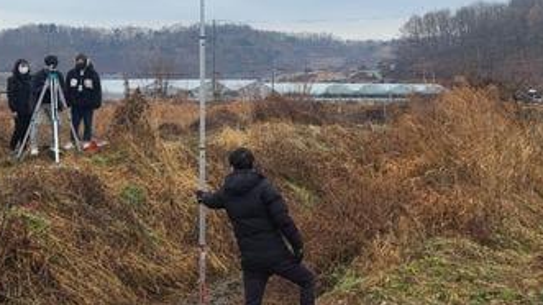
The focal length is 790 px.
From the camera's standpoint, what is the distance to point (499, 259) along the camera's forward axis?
8.93 metres

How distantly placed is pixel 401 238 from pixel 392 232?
0.69 ft

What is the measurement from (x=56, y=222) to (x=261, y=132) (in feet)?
28.3

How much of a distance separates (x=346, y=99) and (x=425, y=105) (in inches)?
717

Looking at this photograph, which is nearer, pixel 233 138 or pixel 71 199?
pixel 71 199

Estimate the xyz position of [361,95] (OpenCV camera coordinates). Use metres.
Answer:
(4.77, -3.00, 41.86)

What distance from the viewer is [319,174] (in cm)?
1503

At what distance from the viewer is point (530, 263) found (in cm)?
906

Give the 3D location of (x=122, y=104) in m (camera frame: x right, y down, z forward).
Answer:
(-3.08, -1.00, 16.25)

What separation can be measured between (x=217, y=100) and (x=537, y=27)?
51825mm

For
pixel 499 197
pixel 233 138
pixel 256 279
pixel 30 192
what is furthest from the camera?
pixel 233 138

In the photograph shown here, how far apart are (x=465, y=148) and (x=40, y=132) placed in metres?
7.88

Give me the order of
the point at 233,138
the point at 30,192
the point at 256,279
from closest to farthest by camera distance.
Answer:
the point at 256,279
the point at 30,192
the point at 233,138

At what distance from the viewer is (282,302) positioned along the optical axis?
857 cm

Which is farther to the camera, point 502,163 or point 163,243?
point 502,163

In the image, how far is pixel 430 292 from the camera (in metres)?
7.39

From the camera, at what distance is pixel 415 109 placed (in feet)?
65.6

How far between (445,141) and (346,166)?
85.1 inches

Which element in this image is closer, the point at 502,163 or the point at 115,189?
the point at 115,189

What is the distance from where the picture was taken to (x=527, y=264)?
895 cm

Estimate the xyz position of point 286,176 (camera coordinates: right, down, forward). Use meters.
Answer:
(0.27, 0.44, 14.77)

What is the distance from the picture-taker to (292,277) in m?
6.49

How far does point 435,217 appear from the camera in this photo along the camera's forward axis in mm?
9773
